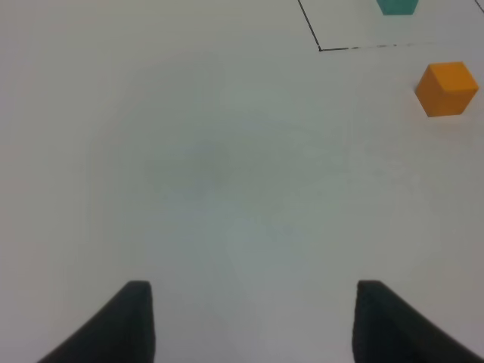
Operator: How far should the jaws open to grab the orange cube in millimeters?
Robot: 60
